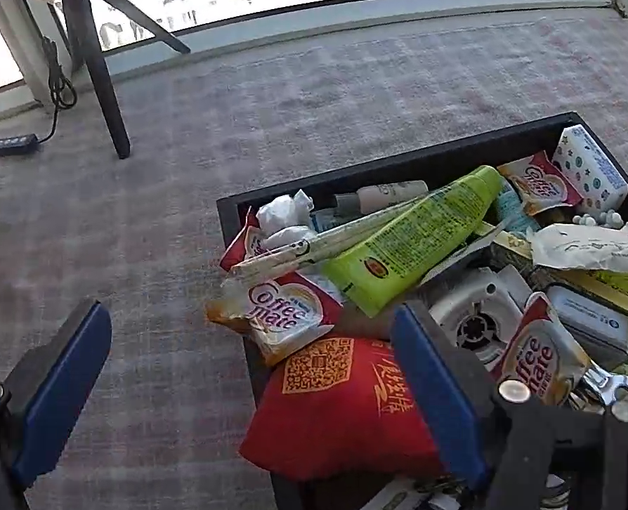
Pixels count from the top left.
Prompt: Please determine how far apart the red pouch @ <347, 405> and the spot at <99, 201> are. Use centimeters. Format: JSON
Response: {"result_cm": 28.3}

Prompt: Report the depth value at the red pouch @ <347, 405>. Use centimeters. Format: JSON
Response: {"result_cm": 19.3}

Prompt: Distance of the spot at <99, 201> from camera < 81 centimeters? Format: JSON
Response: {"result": true}

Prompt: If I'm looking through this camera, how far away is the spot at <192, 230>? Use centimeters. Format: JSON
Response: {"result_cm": 33.1}

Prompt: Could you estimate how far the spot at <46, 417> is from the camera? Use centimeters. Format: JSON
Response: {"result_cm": 6.9}

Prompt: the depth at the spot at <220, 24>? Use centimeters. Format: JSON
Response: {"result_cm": 45.4}

